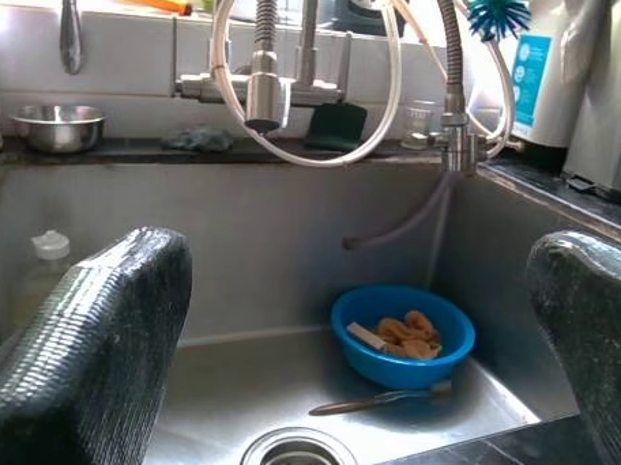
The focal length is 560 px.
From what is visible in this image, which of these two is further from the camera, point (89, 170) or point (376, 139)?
point (376, 139)

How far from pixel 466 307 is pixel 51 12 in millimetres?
560

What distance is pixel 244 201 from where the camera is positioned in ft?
1.958

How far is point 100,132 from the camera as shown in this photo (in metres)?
0.532

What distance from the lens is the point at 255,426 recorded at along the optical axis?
1.808 ft

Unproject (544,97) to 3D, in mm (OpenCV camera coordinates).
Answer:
(273, -158, 616)

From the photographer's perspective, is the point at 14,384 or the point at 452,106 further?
the point at 452,106

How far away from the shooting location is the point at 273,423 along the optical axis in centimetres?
55.7

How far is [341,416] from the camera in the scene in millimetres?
572

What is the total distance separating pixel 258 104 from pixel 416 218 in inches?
15.10

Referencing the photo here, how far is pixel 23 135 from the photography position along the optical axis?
50.2 centimetres

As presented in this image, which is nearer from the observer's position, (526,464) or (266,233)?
(526,464)

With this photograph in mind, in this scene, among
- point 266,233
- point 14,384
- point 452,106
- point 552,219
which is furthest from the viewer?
point 266,233

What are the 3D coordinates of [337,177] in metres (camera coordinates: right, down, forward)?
(0.031, -0.064, 0.626)

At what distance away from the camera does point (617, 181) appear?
0.541 metres

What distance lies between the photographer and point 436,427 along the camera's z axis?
56.5 cm

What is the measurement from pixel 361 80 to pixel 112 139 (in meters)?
0.292

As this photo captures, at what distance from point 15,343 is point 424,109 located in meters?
0.645

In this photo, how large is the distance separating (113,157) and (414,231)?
37.6 cm

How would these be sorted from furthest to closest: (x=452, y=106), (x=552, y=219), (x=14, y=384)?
(x=552, y=219) > (x=452, y=106) > (x=14, y=384)

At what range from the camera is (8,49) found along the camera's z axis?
0.521 metres

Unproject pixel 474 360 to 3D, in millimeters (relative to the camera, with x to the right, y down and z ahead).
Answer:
(198, 155, 650)

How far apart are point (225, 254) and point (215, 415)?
171 mm
